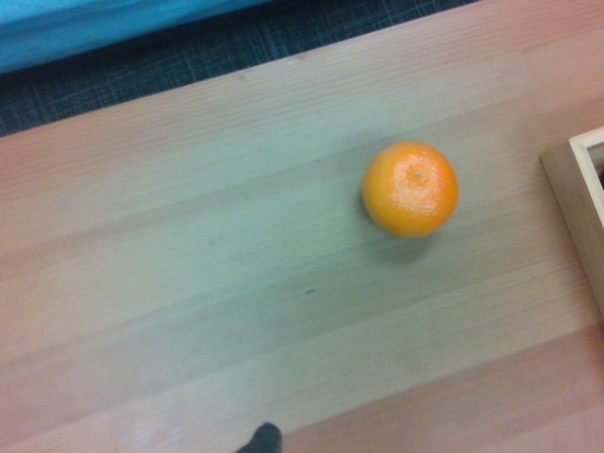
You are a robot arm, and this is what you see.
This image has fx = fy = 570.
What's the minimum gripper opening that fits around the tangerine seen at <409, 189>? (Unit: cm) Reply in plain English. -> To fit around the tangerine seen at <409, 189>, the fingers should spread 5.1 centimetres.
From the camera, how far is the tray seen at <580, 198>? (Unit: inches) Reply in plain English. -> The z-distance from the camera to the tray seen at <580, 198> is 12.5 inches.
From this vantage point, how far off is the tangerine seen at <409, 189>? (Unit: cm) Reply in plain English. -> The z-distance from the camera to the tangerine seen at <409, 189> is 30.2 centimetres.
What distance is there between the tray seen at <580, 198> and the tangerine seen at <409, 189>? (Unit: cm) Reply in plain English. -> The distance of the tray seen at <580, 198> from the tangerine seen at <409, 189> is about 9.8 centimetres.
